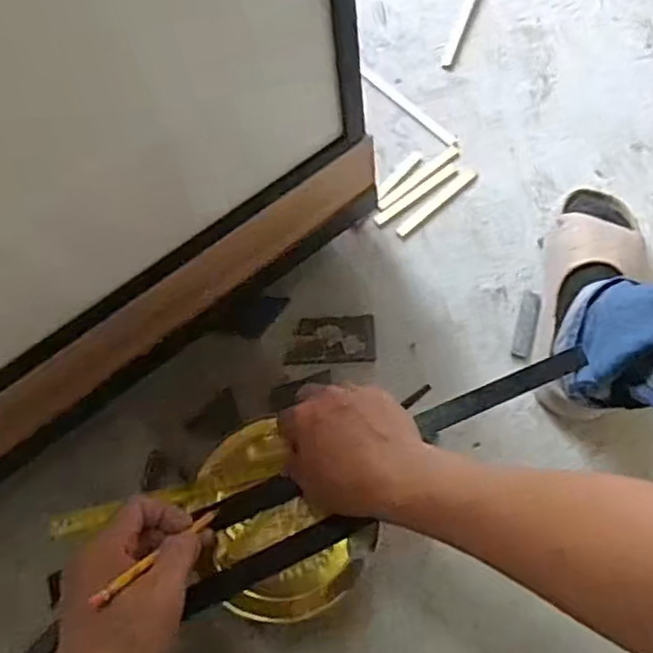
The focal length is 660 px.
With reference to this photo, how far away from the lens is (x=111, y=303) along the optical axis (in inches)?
27.03

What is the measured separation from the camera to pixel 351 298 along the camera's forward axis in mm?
842

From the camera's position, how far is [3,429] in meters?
0.748

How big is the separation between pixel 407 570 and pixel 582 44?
78.3 centimetres

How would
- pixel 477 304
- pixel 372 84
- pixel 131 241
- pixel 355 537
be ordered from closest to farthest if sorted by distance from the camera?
1. pixel 355 537
2. pixel 131 241
3. pixel 477 304
4. pixel 372 84

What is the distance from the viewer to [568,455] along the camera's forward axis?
0.756 m

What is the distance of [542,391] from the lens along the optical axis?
0.772 metres

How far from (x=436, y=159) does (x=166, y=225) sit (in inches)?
15.80

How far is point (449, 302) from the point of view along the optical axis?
832 mm

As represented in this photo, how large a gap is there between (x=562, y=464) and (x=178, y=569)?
1.512 ft

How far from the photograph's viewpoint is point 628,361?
0.545m

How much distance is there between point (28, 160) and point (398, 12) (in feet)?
2.128

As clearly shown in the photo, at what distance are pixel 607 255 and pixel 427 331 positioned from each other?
9.15 inches

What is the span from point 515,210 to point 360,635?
54.2 cm

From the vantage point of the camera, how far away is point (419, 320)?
2.716ft

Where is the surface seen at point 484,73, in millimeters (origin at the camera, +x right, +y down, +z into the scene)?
(232, -374, 935)

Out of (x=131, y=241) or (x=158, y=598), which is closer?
(x=158, y=598)

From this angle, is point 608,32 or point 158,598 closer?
point 158,598

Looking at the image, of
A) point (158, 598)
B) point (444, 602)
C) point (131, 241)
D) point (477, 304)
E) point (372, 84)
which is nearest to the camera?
point (158, 598)

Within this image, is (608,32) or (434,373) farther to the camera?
(608,32)

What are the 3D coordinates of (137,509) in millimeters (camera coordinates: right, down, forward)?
(-135, 131, 507)

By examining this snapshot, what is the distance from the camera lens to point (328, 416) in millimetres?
497

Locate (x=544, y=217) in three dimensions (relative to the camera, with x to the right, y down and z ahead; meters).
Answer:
(0.290, -0.145, 0.852)
